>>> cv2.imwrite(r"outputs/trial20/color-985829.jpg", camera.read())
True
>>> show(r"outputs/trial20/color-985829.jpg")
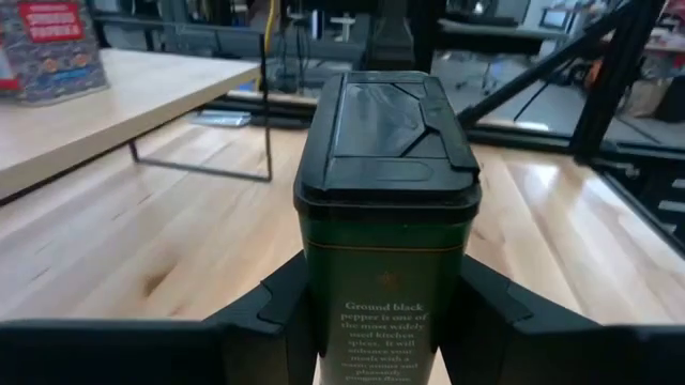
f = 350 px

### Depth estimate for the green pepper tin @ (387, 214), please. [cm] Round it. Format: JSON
{"result_cm": 6}

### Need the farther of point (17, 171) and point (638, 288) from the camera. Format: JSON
{"result": "point (638, 288)"}

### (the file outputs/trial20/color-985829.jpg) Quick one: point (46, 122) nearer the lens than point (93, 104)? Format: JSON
{"result": true}

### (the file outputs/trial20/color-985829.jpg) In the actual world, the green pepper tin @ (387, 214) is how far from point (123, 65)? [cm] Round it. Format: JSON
{"result_cm": 38}

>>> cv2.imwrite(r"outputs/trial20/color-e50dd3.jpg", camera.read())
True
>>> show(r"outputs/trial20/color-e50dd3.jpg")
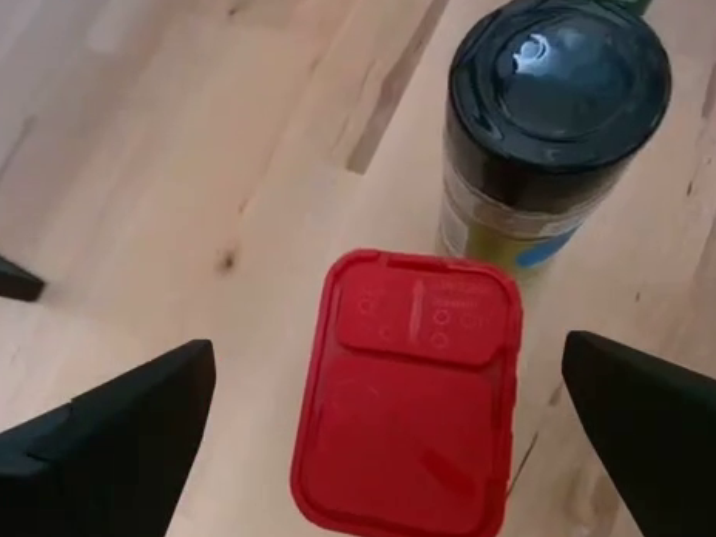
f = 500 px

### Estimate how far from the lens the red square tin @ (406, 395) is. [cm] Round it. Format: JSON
{"result_cm": 12}

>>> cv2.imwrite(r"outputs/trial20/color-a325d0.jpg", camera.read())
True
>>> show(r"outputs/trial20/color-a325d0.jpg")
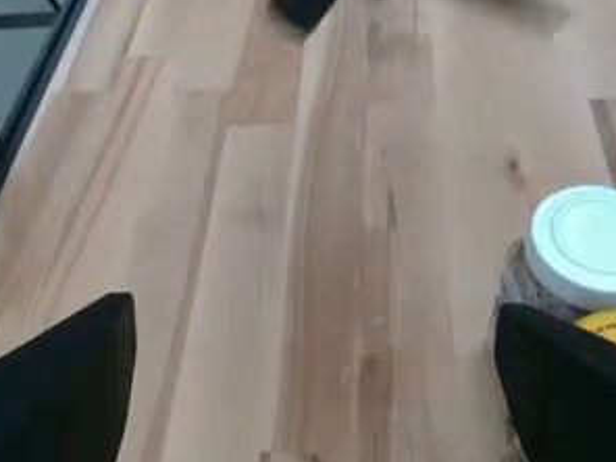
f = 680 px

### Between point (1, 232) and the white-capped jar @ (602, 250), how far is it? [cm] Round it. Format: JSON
{"result_cm": 33}

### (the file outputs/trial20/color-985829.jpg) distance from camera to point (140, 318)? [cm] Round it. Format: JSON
{"result_cm": 26}

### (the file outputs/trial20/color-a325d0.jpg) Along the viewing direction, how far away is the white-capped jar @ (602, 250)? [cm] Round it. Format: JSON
{"result_cm": 23}

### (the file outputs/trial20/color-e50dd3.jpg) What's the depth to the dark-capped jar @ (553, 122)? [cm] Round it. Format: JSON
{"result_cm": 10}

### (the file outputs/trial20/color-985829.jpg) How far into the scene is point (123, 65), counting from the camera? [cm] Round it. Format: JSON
{"result_cm": 33}

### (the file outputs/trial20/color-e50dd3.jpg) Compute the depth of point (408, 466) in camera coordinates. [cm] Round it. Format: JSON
{"result_cm": 11}

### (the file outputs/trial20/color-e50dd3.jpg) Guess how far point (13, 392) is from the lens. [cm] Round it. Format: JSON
{"result_cm": 22}

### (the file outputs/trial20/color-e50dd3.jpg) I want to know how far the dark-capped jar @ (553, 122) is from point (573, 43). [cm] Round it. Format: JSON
{"result_cm": 2}

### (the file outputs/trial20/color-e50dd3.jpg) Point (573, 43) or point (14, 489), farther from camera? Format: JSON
{"result": "point (573, 43)"}

